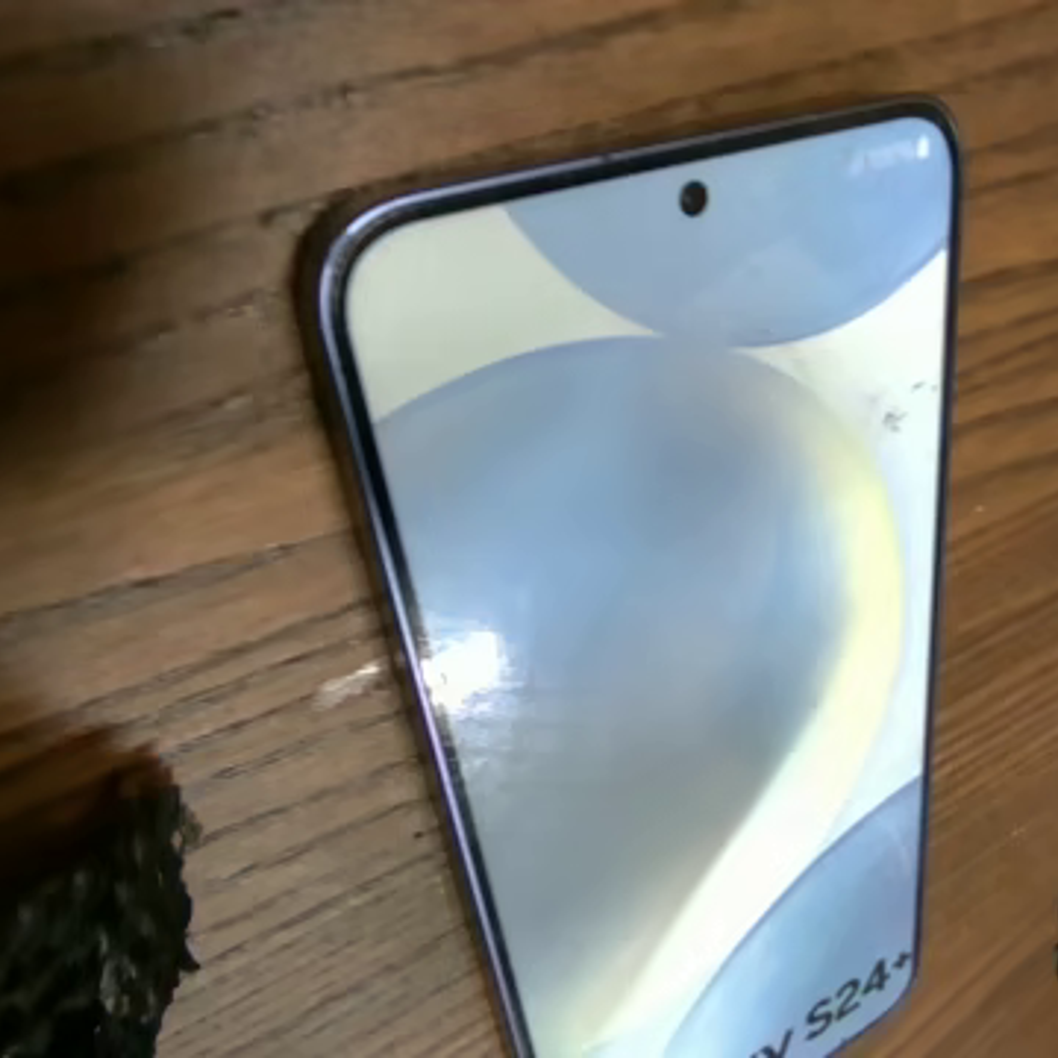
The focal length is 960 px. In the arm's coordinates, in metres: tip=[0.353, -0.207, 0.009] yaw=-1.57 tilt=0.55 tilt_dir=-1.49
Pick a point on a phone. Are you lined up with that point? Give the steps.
Phone: pixel (633, 336)
Spot straight below the gripper: (537, 766)
Error right in the picture ≈ 0.012 m
Error up in the picture ≈ 0.049 m
Picture right, in the arm's axes = (cos(yaw), sin(yaw)) = (cos(-1.57), sin(-1.57)) = (0.001, -1.000)
Picture up, in the arm's axes = (-sin(yaw), cos(yaw)) = (1.000, 0.001)
Move = error right × picture right + error up × picture up = 0.012 × (0.001, -1.000) + 0.049 × (1.000, 0.001) = (0.049, -0.012) m
New position = tip + move = (0.353, -0.207) + (0.049, -0.012) = (0.402, -0.219) m
Distance to move = √(0.049² + (-0.012)²) = 0.050 m
Lined up (within 0.02 m)? 0.050 ≥ 0.02, so no
